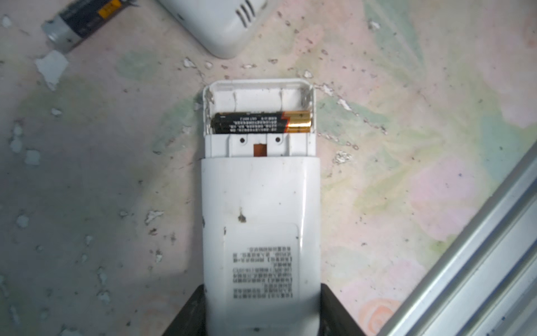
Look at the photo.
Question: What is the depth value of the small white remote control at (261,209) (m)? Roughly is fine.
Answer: Its depth is about 0.08m.

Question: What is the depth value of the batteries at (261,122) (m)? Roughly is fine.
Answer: Its depth is about 0.08m.

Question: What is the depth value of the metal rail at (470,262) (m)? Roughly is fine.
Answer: Its depth is about 0.12m.

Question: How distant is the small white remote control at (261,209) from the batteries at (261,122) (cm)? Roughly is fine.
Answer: Straight line: 4cm.

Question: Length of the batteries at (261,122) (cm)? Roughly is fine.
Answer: Somewhere around 5cm.

